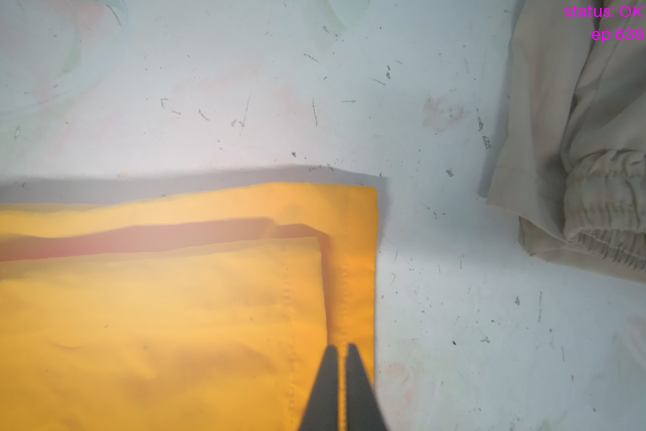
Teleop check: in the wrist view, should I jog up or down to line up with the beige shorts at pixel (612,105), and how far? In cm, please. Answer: 6.8 cm up
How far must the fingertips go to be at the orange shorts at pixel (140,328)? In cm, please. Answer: about 12.7 cm
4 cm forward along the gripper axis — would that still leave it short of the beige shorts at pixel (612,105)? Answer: yes
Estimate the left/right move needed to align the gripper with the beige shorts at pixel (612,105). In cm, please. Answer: 16.3 cm right
